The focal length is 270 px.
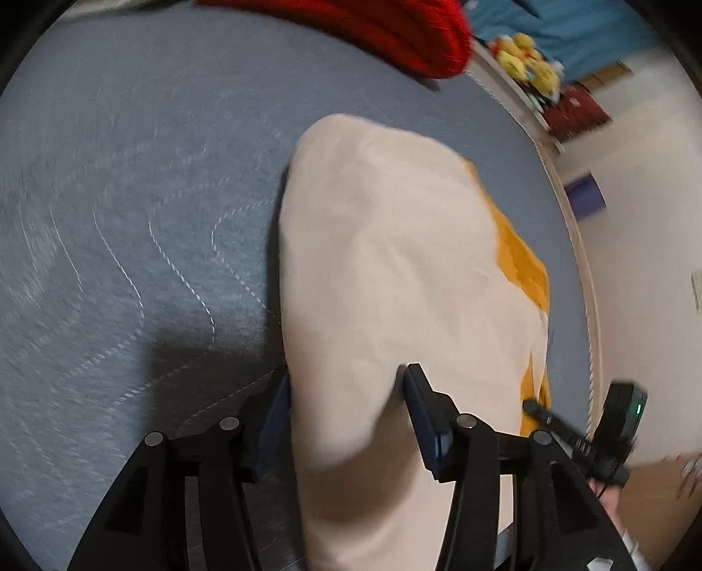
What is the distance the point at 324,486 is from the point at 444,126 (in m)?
0.537

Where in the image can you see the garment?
[386, 264]

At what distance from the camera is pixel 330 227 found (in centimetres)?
14.5

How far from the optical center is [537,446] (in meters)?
0.060

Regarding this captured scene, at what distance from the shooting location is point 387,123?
30.7cm

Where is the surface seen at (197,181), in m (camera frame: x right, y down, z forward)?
(-0.113, -0.086, 0.161)

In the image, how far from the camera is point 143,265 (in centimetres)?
13.1

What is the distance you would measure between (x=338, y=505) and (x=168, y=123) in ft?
0.985

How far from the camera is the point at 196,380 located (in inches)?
5.30

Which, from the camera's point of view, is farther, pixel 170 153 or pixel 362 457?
pixel 170 153

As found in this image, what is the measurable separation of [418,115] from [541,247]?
0.408m

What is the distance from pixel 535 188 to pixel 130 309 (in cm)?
94.9

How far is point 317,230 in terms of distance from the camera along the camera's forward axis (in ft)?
0.476

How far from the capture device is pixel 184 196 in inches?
6.05

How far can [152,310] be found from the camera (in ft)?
0.424

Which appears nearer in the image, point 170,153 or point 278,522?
point 278,522

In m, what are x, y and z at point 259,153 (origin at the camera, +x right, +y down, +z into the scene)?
(-0.078, -0.123, 0.198)

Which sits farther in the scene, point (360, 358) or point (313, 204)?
point (313, 204)
